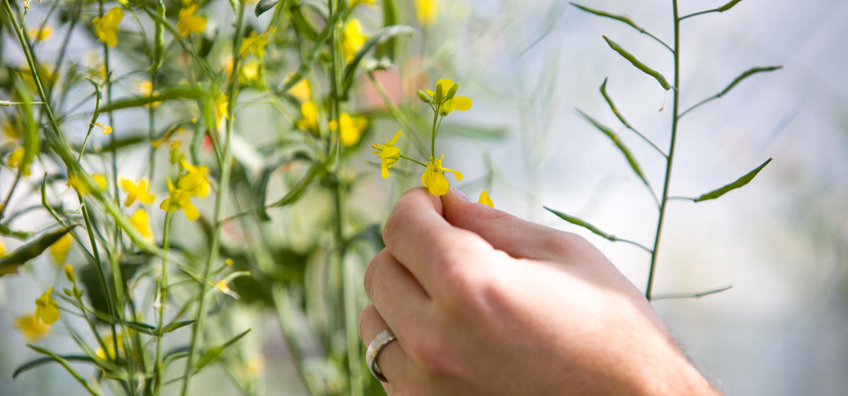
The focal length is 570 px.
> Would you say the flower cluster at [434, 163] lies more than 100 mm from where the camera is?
Yes
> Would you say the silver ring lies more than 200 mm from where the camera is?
Yes
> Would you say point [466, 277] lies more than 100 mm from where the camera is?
Yes
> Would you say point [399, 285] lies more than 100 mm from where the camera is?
Yes
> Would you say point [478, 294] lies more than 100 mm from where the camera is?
Yes
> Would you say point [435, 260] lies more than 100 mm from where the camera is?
Yes
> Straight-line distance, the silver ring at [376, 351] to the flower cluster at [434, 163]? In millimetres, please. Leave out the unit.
92
